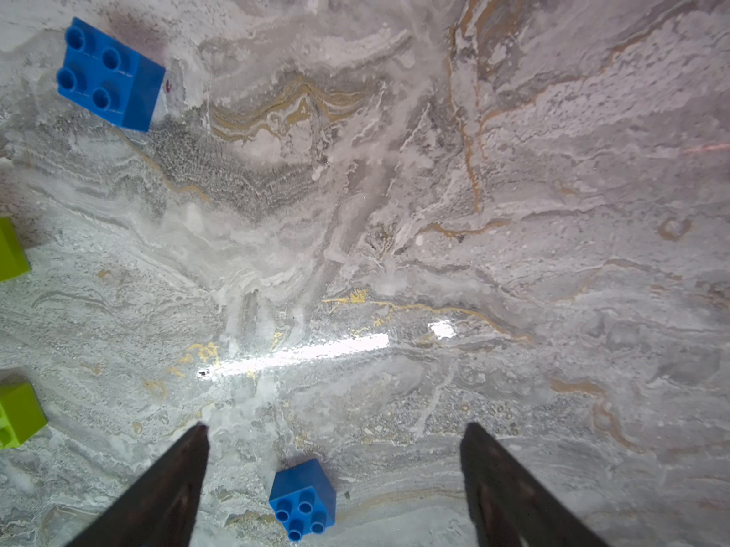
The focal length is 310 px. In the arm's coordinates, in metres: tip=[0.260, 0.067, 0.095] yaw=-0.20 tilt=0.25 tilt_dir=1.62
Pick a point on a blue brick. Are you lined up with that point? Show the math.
Blue brick: at (108, 78)
Going straight down, the gripper lands at: (341, 324)
Gap right in the image: about -0.105 m
Gap up in the image: about 0.116 m
Image right, in the arm's axes = (cos(yaw), sin(yaw)) = (cos(-0.20), sin(-0.20)) = (0.980, -0.199)
Image up, in the arm's axes = (-sin(yaw), cos(yaw)) = (0.199, 0.980)
Move = gap right * image right + gap up * image up = -0.105 * (0.980, -0.199) + 0.116 * (0.199, 0.980) = (-0.080, 0.135) m
Goal = tip + move = (0.260, 0.067) + (-0.080, 0.135) = (0.180, 0.202) m
Distance to move = sqrt((-0.080)^2 + 0.135^2) = 0.157 m
Lined up (within 0.02 m)? 0.157 >= 0.02, so no
